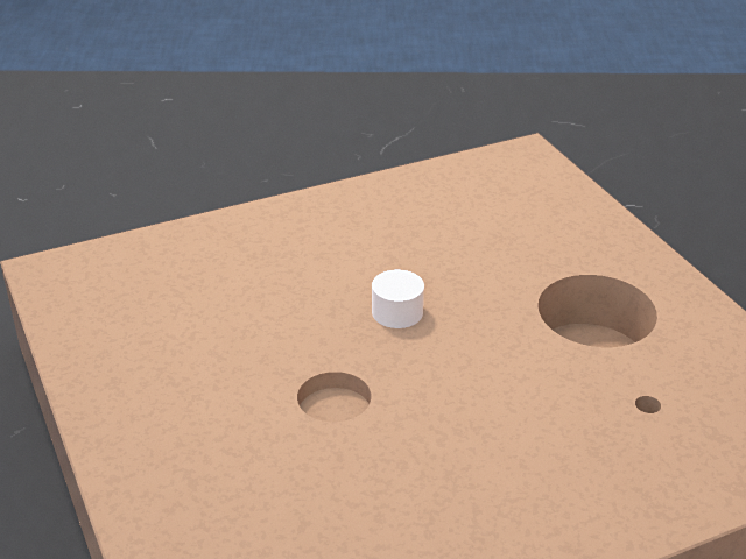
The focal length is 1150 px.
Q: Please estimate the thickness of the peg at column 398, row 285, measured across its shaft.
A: 1.4 cm
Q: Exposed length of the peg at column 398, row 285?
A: 1.0 cm
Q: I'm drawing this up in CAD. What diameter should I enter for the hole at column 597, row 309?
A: 3.4 cm
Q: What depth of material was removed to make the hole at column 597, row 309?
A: 1.9 cm
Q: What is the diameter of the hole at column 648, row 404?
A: 0.7 cm
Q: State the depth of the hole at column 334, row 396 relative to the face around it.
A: 0.6 cm
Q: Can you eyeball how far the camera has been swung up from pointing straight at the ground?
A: 53 degrees
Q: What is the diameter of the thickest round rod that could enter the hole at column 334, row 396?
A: 1.9 cm
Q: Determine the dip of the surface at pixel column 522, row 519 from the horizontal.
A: 0 degrees
